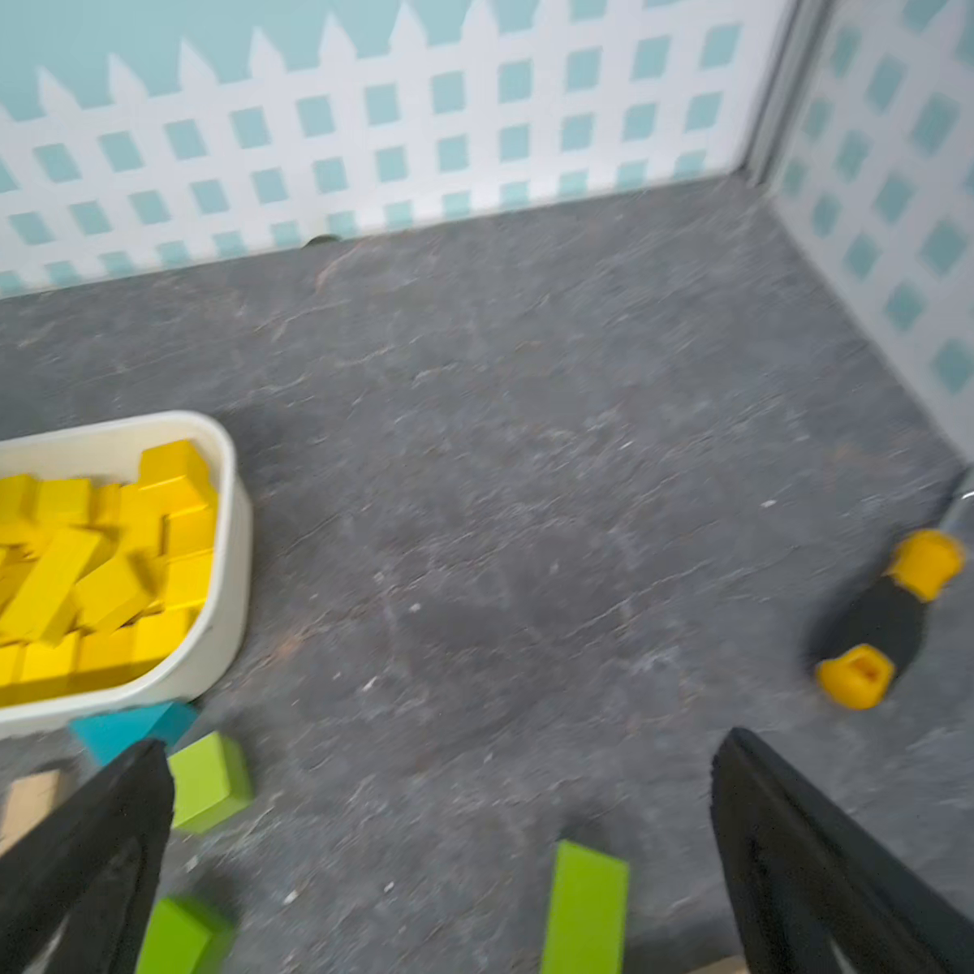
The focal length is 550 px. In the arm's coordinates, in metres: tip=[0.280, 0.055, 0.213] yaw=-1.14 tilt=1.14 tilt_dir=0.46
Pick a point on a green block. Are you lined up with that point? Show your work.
Green block: pixel (584, 938)
Going straight down, the gripper lands at: (462, 882)
Gap right in the picture: about 0.049 m
Gap up in the picture: about -0.019 m
Picture right, in the arm's axes = (cos(yaw), sin(yaw)) = (cos(-1.14), sin(-1.14)) = (0.418, -0.909)
Picture up, in the arm's axes = (-sin(yaw), cos(yaw)) = (0.909, 0.418)
Move = gap right * picture right + gap up * picture up = 0.049 * (0.418, -0.909) + (-0.019) * (0.909, 0.418) = (0.003, -0.052) m
New position = tip + move = (0.280, 0.055) + (0.003, -0.052) = (0.283, 0.003) m
Distance to move = sqrt(0.003^2 + (-0.052)^2) = 0.052 m
Lined up (within 0.02 m)? 0.052 >= 0.02, so no
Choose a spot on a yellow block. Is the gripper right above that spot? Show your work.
Yellow block: pixel (173, 471)
Going straight down, the gripper lands at: (462, 882)
Gap right in the picture: about -0.173 m
Gap up in the picture: about 0.187 m
Picture right, in the arm's axes = (cos(yaw), sin(yaw)) = (cos(-1.14), sin(-1.14)) = (0.418, -0.909)
Picture up, in the arm's axes = (-sin(yaw), cos(yaw)) = (0.909, 0.418)
Move = gap right * picture right + gap up * picture up = -0.173 * (0.418, -0.909) + 0.187 * (0.909, 0.418) = (0.098, 0.235) m
New position = tip + move = (0.280, 0.055) + (0.098, 0.235) = (0.378, 0.290) m
Distance to move = sqrt(0.098^2 + 0.235^2) = 0.255 m
Lined up (within 0.02 m)? 0.255 >= 0.02, so no
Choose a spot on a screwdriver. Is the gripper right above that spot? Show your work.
Screwdriver: pixel (865, 651)
Going straight down, the gripper lands at: (462, 882)
Gap right in the picture: about 0.201 m
Gap up in the picture: about 0.086 m
Picture right, in the arm's axes = (cos(yaw), sin(yaw)) = (cos(-1.14), sin(-1.14)) = (0.418, -0.909)
Picture up, in the arm's axes = (-sin(yaw), cos(yaw)) = (0.909, 0.418)
Move = gap right * picture right + gap up * picture up = 0.201 * (0.418, -0.909) + 0.086 * (0.909, 0.418) = (0.162, -0.147) m
New position = tip + move = (0.280, 0.055) + (0.162, -0.147) = (0.442, -0.092) m
Distance to move = sqrt(0.162^2 + (-0.147)^2) = 0.219 m
Lined up (within 0.02 m)? 0.219 >= 0.02, so no
